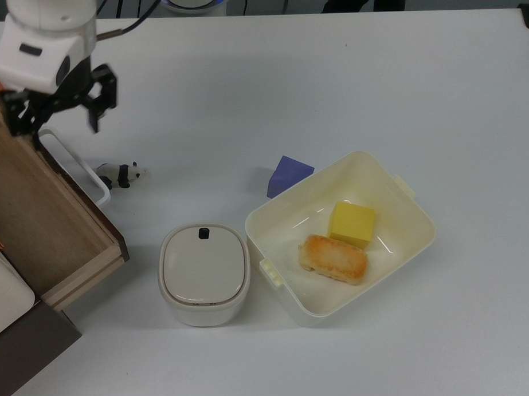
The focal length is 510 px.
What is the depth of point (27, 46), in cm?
50.3
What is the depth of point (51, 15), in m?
0.489
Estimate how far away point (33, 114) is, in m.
0.635
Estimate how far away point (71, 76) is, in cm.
57.1
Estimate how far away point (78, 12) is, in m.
0.501
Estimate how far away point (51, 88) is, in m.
0.507
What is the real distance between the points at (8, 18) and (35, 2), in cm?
5.1
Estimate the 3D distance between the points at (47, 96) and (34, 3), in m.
0.151
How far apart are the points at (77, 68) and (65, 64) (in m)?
0.049
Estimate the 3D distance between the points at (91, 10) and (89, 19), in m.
0.010
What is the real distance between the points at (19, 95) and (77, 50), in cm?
12.1
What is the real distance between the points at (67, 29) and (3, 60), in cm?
6.9
